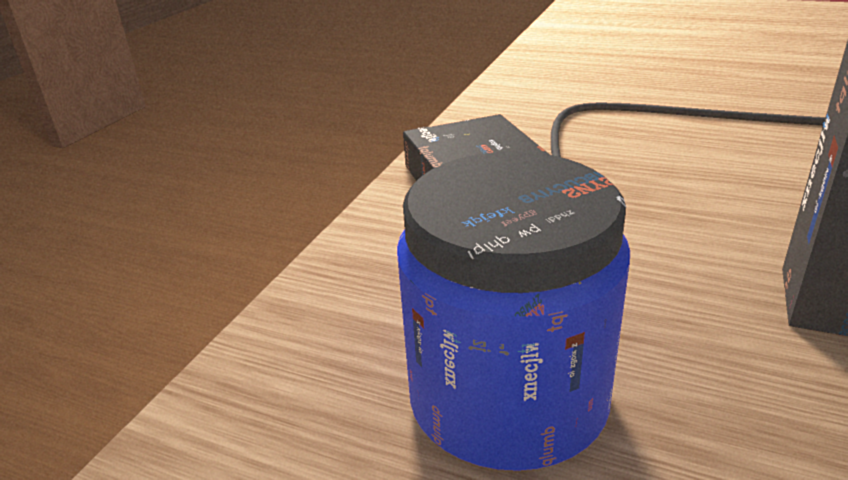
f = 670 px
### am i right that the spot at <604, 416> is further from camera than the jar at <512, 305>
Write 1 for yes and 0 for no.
1

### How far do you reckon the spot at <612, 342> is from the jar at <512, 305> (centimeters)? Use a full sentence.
From the spot at <612, 342> to the jar at <512, 305> it is 5.0 cm.

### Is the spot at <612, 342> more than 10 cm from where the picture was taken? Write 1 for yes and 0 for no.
1

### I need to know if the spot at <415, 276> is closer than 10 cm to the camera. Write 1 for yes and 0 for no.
0

